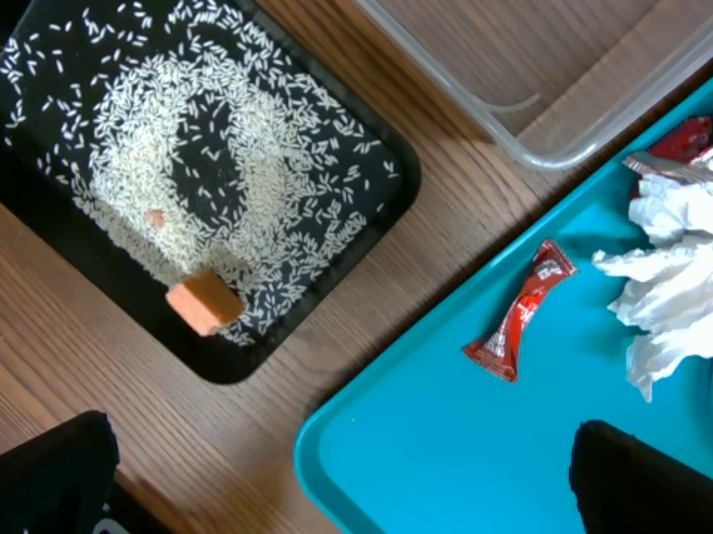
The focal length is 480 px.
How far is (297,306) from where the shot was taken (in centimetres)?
31.9

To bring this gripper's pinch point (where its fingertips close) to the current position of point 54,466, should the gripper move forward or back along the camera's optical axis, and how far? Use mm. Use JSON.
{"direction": "back", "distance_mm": 21}

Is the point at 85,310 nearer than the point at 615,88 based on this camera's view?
No

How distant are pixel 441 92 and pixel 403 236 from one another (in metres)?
0.088

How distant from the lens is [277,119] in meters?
0.293

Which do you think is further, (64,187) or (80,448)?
(64,187)

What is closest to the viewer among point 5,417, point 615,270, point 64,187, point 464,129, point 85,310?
point 615,270

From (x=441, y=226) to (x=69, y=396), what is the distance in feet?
0.989

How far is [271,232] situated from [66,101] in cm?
15.7

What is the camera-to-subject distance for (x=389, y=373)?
1.059 feet

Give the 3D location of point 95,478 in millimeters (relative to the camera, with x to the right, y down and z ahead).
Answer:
(-48, 39, 87)

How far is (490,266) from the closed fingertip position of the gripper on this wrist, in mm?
214

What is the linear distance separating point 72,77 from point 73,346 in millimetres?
186

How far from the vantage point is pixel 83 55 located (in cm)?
29.6

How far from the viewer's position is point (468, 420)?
32.5 cm

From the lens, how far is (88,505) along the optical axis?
85mm

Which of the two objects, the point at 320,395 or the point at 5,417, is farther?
the point at 5,417

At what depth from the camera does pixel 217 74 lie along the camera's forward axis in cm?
29.1

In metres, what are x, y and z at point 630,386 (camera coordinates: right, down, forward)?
(0.173, 0.076, 0.308)

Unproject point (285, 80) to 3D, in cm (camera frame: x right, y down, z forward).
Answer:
(-4.2, -11.2, 28.8)

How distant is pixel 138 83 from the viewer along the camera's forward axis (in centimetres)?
29.6

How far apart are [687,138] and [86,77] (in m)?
0.351

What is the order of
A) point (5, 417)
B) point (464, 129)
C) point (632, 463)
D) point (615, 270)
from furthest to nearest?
point (5, 417) > point (464, 129) > point (615, 270) > point (632, 463)

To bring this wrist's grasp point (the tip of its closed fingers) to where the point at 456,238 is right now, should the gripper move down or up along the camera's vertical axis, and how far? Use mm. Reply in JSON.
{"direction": "up", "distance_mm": 52}

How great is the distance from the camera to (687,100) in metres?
0.256

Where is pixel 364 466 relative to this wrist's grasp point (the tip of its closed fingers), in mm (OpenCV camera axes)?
(9, 108, 246)

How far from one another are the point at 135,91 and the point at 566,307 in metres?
0.301
